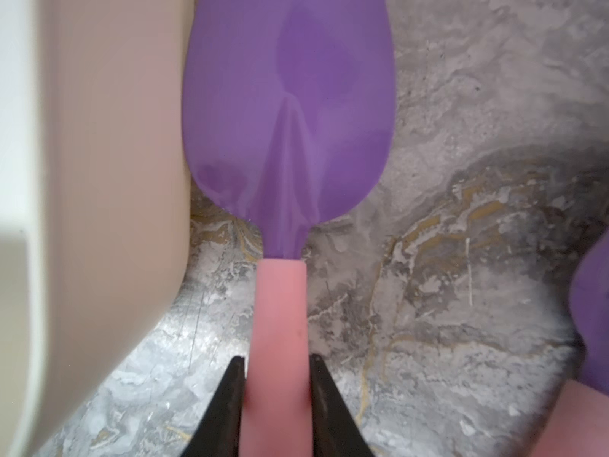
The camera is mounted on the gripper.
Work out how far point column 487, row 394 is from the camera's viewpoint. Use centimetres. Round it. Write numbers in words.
twelve centimetres
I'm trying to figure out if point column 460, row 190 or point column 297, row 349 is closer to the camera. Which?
point column 297, row 349
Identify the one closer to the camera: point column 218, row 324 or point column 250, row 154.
point column 250, row 154
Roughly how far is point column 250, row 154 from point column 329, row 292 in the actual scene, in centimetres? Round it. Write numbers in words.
six centimetres
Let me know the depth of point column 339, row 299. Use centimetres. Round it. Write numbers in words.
twelve centimetres
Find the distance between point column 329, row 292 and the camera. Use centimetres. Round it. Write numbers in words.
twelve centimetres
